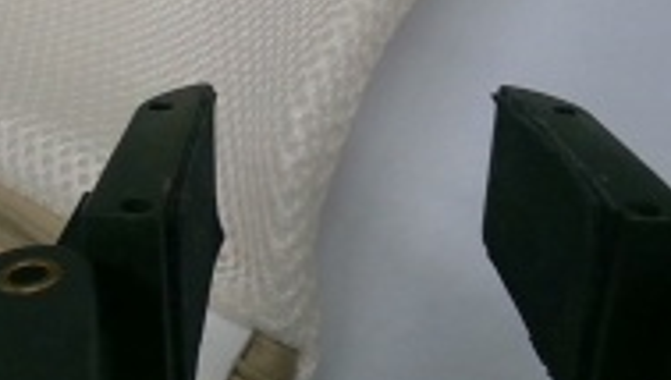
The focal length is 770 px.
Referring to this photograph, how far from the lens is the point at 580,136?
9.0 cm

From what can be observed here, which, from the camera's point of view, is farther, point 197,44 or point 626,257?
point 197,44

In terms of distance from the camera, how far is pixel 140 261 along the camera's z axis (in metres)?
0.073

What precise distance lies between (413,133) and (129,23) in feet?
0.278

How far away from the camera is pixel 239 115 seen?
0.191 metres

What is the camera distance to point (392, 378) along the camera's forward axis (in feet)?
0.535

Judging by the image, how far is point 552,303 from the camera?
0.289ft

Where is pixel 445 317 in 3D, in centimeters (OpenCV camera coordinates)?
(2.3, 2.7, 16.9)

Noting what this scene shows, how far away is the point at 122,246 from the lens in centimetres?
7.3

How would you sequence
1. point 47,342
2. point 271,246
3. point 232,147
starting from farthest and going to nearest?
point 232,147, point 271,246, point 47,342

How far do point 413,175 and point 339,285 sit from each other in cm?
3.3

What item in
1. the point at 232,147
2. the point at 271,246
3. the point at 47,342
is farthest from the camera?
the point at 232,147

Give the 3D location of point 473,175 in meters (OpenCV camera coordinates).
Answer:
(0.033, -0.004, 0.187)

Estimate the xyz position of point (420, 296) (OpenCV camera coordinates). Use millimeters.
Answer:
(18, 23, 172)

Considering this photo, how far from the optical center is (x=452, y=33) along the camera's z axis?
0.209 meters

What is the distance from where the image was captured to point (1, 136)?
17.9 cm

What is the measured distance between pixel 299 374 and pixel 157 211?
0.280 ft

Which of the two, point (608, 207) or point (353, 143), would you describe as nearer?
point (608, 207)

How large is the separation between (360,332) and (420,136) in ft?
0.171

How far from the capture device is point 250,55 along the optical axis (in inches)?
7.99

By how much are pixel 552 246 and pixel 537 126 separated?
15mm

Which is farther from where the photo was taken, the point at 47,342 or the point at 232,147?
the point at 232,147

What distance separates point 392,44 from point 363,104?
21 mm
